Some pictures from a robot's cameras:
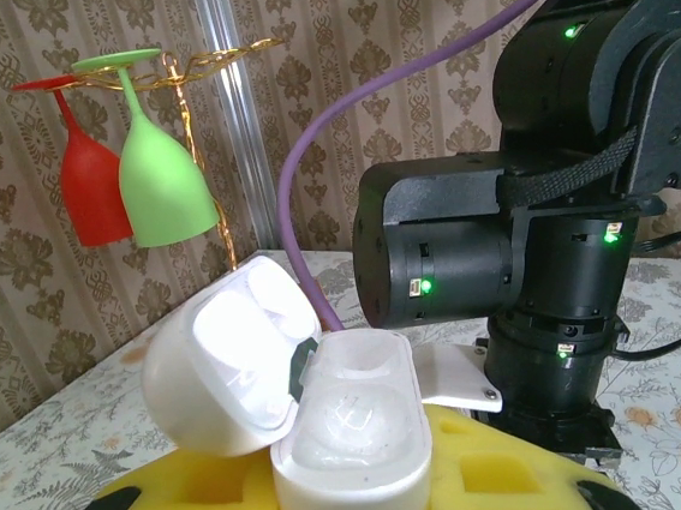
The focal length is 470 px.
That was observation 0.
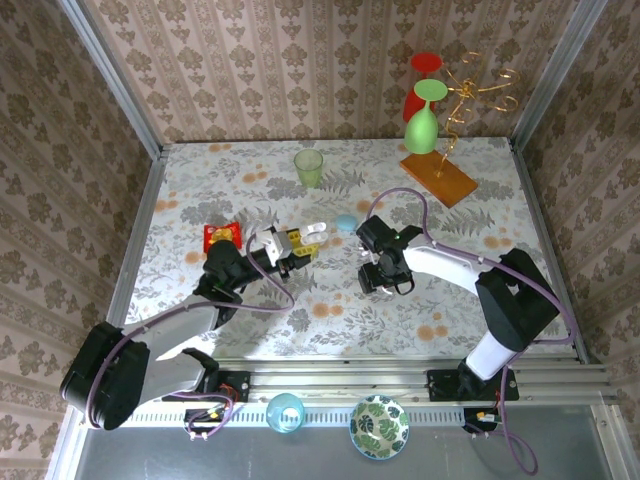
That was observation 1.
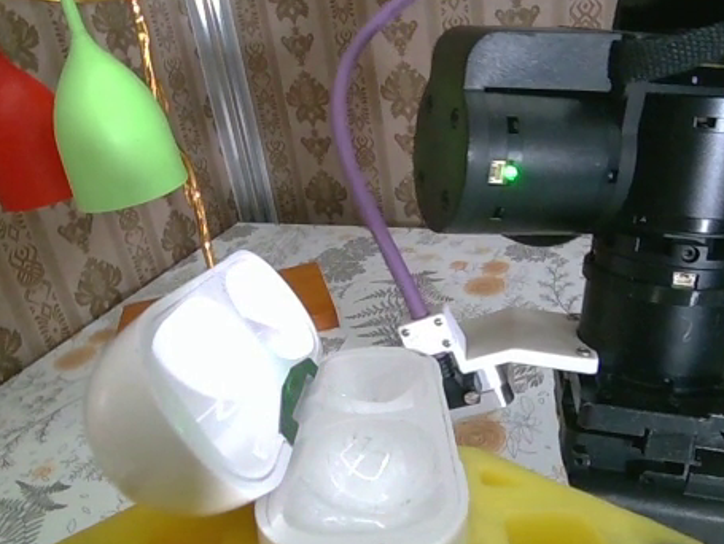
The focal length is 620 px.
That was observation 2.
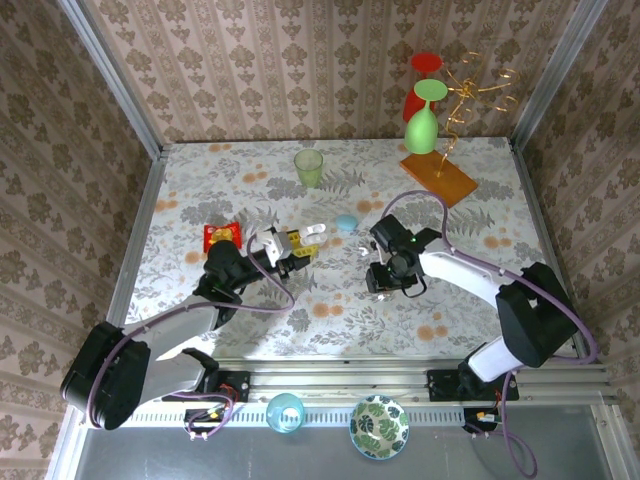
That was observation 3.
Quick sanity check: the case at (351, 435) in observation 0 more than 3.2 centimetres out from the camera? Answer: Yes
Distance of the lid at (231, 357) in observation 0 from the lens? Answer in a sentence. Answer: The camera is separated from the lid at (231, 357) in observation 0 by 6.4 centimetres.
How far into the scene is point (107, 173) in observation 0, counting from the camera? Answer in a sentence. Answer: Seen from the camera, point (107, 173) in observation 0 lies at a depth of 49.0 centimetres.
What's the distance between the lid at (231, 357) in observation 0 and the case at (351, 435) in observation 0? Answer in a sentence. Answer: Going straight from the lid at (231, 357) in observation 0 to the case at (351, 435) in observation 0 covers 1.9 centimetres.
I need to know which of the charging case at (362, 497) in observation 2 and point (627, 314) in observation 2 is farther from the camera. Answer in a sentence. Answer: From the camera's viewpoint, the farther of the charging case at (362, 497) in observation 2 and point (627, 314) in observation 2 is point (627, 314) in observation 2.
